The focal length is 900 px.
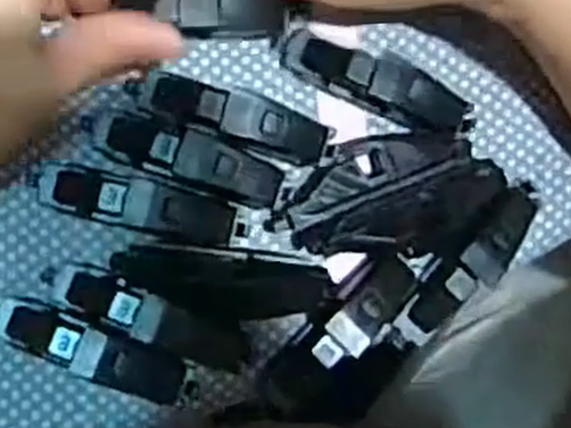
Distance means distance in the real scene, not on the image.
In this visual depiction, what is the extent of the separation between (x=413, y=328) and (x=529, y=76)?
0.112 m

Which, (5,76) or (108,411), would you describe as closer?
(5,76)

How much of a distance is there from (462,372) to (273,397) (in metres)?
0.122

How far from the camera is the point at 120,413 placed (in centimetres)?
33.3

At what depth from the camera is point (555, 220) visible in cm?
36.3

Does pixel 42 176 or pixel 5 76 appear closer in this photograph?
pixel 5 76

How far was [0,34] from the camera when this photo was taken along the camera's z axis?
25.6 cm

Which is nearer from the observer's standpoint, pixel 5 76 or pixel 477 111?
pixel 5 76

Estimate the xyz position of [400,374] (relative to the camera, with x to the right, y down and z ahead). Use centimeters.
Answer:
(7.2, 10.0, 55.9)

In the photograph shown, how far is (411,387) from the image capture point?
1.819 ft

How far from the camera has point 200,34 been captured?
34.4cm

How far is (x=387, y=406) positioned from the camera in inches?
21.96

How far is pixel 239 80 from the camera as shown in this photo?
1.136 feet

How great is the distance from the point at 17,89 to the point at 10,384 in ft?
0.395

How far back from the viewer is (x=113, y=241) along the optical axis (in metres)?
0.338

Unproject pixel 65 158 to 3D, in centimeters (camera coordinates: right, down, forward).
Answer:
(-8.3, -2.1, 33.6)

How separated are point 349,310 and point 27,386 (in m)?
0.123

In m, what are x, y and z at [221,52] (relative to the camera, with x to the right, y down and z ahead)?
(-0.025, -0.062, 0.346)

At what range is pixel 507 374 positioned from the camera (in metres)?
0.524

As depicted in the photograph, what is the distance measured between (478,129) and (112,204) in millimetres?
147

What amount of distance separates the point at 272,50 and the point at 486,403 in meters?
0.281
